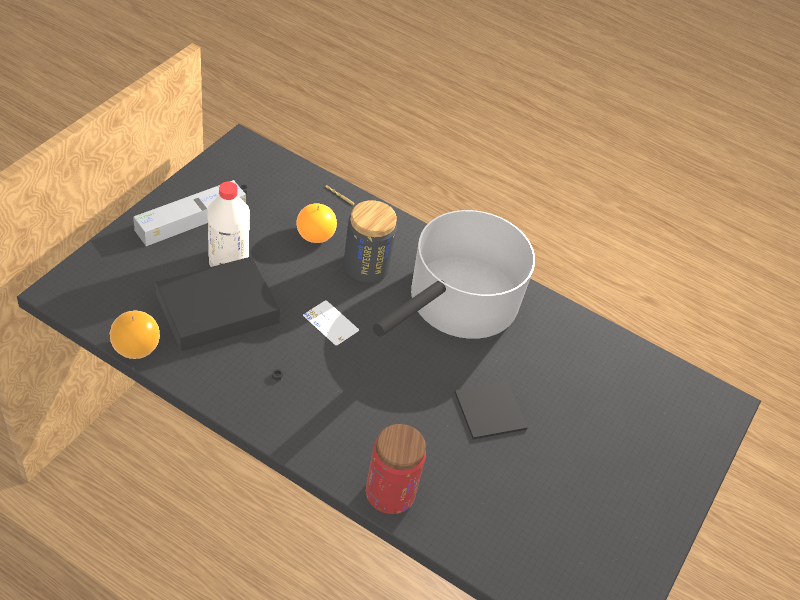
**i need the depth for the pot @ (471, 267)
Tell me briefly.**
1.84 meters.

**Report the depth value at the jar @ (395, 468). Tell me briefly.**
Around 1.40 meters.

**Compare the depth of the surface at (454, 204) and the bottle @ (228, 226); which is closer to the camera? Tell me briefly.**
Going with the bottle @ (228, 226).

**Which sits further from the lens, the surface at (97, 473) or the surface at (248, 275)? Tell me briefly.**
The surface at (97, 473), I'd say.

